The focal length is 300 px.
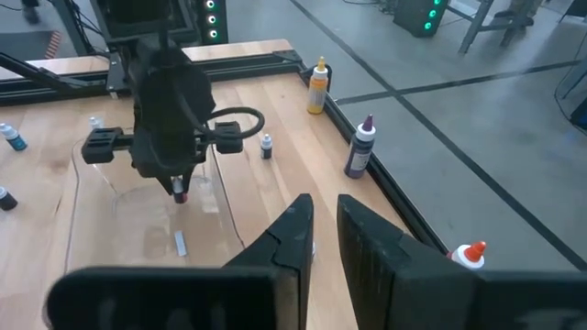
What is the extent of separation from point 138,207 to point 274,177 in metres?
0.21

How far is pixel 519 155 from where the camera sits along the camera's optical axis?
1.89m

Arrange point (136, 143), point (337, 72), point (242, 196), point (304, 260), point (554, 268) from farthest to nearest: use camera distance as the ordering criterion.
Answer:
1. point (337, 72)
2. point (554, 268)
3. point (242, 196)
4. point (136, 143)
5. point (304, 260)

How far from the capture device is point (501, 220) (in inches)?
59.80

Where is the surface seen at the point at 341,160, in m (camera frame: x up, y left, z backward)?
(0.006, -0.091, -0.538)

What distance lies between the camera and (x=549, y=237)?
146.9cm

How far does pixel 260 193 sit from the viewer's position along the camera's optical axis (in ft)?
1.55

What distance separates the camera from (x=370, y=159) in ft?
1.68

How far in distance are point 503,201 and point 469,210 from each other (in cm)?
23.7

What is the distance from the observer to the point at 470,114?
2172mm

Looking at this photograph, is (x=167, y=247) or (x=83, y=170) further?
(x=83, y=170)

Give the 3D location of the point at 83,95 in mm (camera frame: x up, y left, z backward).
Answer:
(143, 432, -611)

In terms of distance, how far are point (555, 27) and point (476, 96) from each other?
2.30 metres

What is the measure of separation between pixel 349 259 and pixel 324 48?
2.95 metres

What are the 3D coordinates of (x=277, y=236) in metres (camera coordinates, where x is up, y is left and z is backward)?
(-0.017, 0.003, -0.071)

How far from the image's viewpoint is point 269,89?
2.252ft

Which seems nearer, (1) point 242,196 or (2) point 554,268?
(1) point 242,196

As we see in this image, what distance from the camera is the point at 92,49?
5.818 ft

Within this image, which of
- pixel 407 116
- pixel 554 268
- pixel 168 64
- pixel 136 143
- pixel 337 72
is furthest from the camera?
pixel 337 72

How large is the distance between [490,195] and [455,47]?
2045 millimetres

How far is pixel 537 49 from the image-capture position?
3063 mm

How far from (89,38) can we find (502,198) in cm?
265.4

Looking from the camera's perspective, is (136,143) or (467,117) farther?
(467,117)
